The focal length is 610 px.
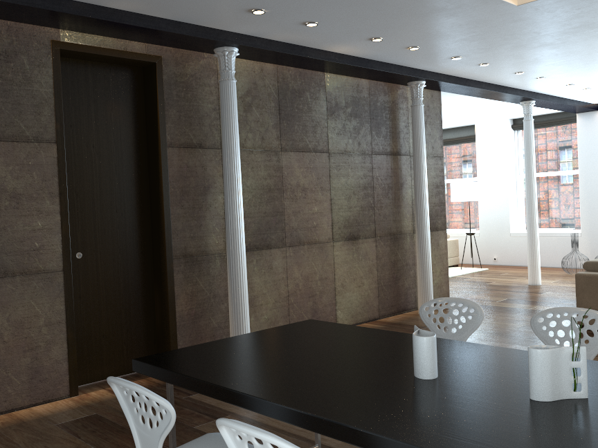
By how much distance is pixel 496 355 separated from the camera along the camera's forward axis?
8.80ft

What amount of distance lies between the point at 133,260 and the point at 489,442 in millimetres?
4250

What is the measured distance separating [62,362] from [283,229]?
100 inches

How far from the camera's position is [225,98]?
18.3 ft

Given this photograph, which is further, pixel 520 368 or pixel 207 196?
pixel 207 196

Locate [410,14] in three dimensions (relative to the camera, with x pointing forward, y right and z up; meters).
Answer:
(5.17, 0.94, 1.77)

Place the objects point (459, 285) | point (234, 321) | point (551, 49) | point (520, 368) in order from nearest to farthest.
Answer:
point (520, 368), point (234, 321), point (551, 49), point (459, 285)

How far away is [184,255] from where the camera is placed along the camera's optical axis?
5564 millimetres

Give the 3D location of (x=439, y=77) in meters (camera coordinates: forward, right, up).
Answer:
(7.65, 1.74, 1.83)

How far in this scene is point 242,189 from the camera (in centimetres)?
603

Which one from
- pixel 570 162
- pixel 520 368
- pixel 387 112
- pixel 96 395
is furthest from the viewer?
pixel 570 162

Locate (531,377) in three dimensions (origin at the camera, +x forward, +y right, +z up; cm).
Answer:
(208, 78, -52)

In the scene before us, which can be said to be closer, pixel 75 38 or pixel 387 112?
pixel 75 38

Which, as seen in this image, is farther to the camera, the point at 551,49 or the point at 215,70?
the point at 551,49

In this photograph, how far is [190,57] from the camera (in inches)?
222

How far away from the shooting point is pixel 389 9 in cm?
502

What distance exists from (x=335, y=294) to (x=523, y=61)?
3525 millimetres

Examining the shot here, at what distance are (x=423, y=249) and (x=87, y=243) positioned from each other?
4.15 meters

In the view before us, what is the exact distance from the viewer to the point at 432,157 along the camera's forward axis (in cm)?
828

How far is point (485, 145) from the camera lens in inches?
504

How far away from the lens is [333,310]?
6.91m

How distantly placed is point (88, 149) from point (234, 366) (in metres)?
3.18

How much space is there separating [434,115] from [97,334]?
5.29m
